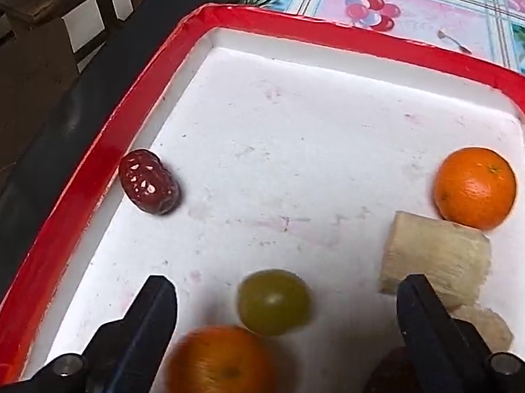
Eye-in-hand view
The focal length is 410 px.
Does the dark red date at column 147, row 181 span less than 5cm in width?
A) Yes
B) No
A
In this wrist photo, which way must the orange at column 476, row 181 be shifted sideways to sit at the horizontal centre?
A) right
B) left
B
Pretend the robot grabs the dark red date and brings it to the orange at column 476, row 181. Does the gripper carry it left or right in the frame?
A) right
B) left
A
